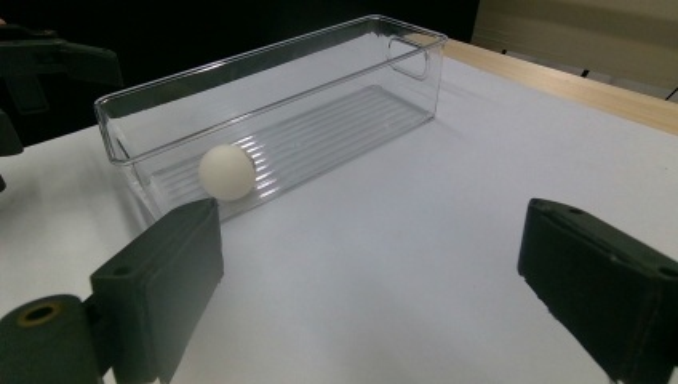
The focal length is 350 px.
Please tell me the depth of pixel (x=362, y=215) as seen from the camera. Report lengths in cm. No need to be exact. 24 cm
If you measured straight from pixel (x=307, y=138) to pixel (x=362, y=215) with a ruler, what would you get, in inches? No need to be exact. 3 in
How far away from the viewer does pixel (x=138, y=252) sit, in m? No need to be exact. 0.06 m
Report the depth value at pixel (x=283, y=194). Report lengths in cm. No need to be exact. 26 cm
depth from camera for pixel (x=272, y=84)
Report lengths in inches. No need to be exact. 12 in
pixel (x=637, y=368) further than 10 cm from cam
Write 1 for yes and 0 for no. 0
